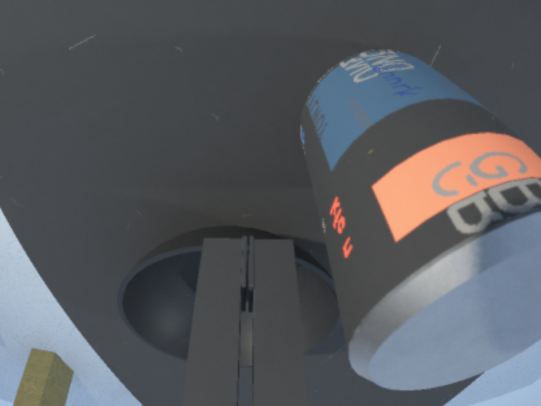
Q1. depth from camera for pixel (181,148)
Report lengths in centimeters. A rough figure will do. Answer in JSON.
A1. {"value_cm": 16}

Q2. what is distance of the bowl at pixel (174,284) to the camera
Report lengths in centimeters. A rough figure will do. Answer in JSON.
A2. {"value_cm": 21}

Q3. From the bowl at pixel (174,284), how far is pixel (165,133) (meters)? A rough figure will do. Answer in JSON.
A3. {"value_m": 0.10}

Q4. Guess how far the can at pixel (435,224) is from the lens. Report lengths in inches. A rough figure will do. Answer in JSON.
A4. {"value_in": 2}

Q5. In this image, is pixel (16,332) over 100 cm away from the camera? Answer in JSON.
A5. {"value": true}

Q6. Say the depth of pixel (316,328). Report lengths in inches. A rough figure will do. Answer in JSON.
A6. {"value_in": 8}

